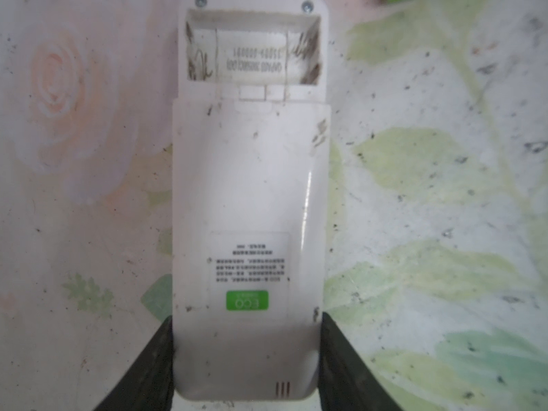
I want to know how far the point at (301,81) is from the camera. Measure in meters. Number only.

0.08

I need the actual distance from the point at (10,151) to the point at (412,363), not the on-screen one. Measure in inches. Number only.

9

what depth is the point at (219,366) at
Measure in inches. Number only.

3

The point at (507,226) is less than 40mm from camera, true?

No

